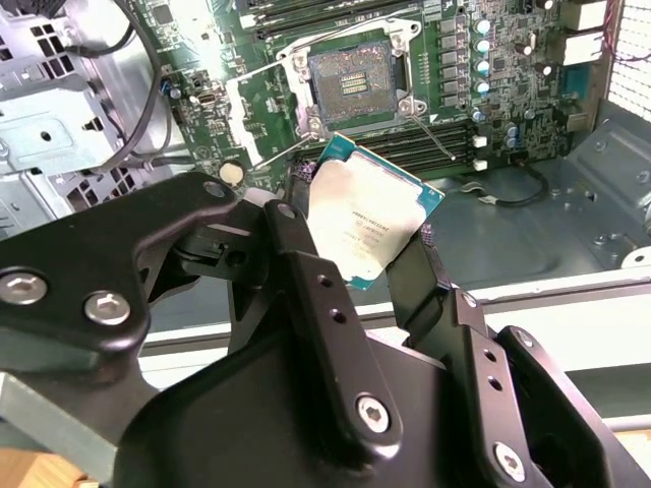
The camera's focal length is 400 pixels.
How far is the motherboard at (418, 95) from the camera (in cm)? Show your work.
True size ≈ 30.0 cm
Edge pixels: (168, 95), (565, 95)
Apparent size = 565 - 168 = 397 px
Depth = focal length · true size / apparent size = 400 · 30.0 / 397 = 30.2 cm
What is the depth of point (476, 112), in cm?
30.2
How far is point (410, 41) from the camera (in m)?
0.280
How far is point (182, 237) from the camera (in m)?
0.099
